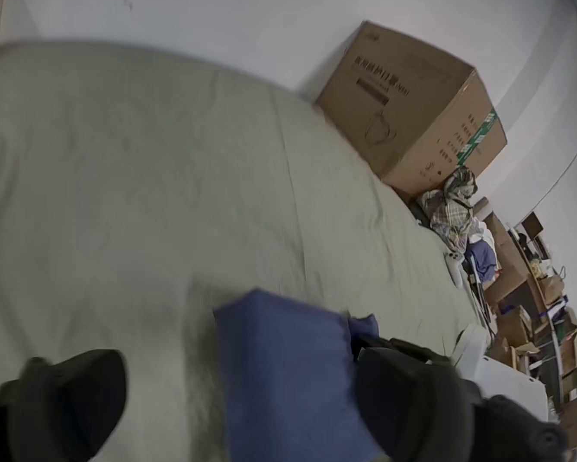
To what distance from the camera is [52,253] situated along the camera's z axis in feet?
0.49

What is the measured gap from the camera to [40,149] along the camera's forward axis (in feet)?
0.63

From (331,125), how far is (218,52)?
1.788 ft

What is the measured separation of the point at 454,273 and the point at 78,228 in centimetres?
87.7

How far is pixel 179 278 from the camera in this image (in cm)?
21.4

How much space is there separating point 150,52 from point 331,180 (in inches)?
29.66

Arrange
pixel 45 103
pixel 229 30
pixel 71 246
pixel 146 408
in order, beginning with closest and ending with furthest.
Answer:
pixel 146 408, pixel 71 246, pixel 45 103, pixel 229 30

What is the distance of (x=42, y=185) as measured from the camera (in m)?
0.17

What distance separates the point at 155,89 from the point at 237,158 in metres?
0.28

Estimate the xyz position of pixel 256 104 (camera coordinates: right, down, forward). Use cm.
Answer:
(-7.9, -36.5, 64.2)

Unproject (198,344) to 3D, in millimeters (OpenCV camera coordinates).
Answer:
(-74, 98, 185)

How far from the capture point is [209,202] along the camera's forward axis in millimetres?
296

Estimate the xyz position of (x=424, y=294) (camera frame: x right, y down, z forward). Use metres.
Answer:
(0.296, 0.130, 0.471)

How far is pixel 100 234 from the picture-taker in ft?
0.62

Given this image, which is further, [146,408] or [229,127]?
[229,127]

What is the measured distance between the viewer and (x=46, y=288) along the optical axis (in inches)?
5.12

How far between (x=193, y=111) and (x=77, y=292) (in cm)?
41.2

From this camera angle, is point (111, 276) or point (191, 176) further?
point (191, 176)

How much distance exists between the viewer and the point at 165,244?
0.23 meters

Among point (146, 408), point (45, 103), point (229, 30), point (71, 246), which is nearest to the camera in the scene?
point (146, 408)

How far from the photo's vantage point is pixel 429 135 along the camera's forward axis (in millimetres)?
661

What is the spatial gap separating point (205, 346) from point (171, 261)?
9.0cm
